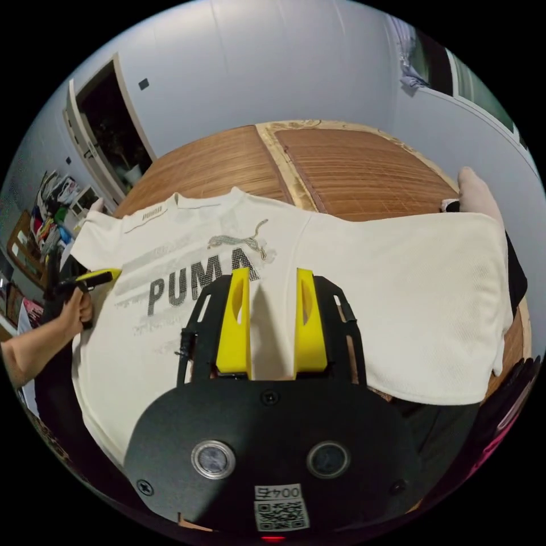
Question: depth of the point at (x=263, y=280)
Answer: 23.5 centimetres

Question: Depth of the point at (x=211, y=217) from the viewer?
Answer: 32.4 centimetres

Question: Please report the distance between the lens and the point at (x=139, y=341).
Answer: 21.0 centimetres

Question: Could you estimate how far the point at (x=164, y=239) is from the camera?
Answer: 31.9 centimetres

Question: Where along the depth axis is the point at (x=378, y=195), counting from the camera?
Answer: 30.7 centimetres

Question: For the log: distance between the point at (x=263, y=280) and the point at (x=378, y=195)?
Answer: 34.2 centimetres

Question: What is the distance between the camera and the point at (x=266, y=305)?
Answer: 21.7 centimetres

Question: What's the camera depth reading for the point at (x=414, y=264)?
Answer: 20.7 centimetres

